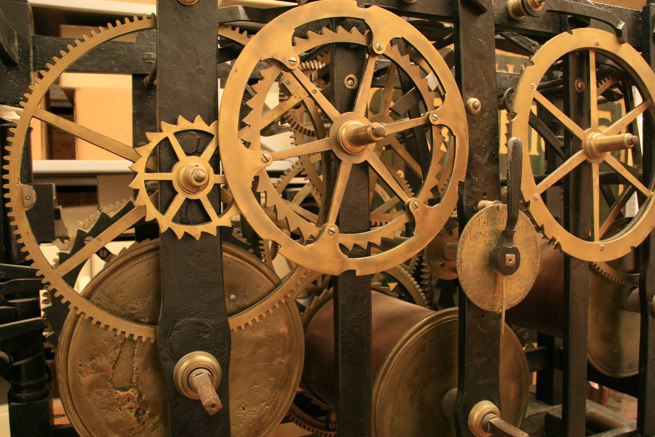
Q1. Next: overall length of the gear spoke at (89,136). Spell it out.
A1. sixteen centimetres

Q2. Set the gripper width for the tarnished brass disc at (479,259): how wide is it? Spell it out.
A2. fourteen centimetres

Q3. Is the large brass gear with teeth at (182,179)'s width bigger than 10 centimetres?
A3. yes

